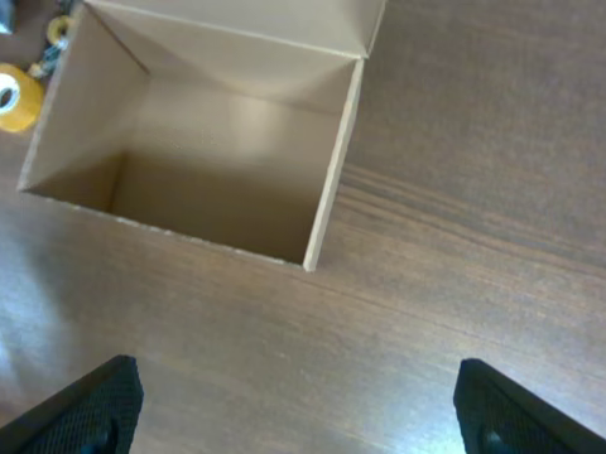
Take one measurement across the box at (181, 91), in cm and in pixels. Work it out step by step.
Real size ≈ 19.3 cm
Edges: (61, 60), (348, 136)
Apparent size = √((348 − 61)² + (136 − 60)²) = 297 px
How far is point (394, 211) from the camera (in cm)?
33.8
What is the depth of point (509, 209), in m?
0.330
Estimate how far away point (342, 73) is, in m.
0.273
